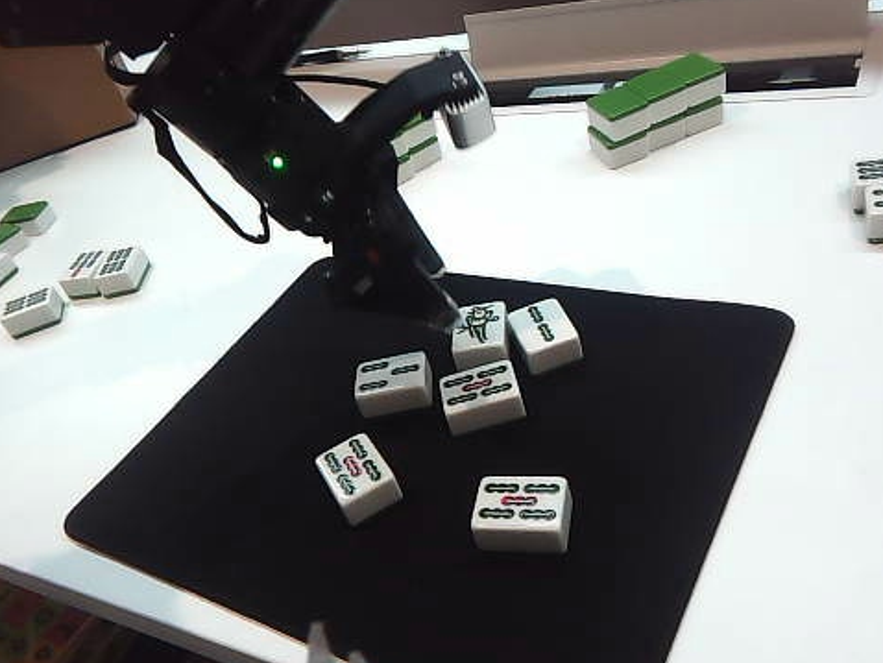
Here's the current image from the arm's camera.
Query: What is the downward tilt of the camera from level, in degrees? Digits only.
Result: 37
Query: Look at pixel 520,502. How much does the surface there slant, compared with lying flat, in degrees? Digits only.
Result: 1
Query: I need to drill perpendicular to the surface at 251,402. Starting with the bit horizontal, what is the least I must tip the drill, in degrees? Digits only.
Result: 90
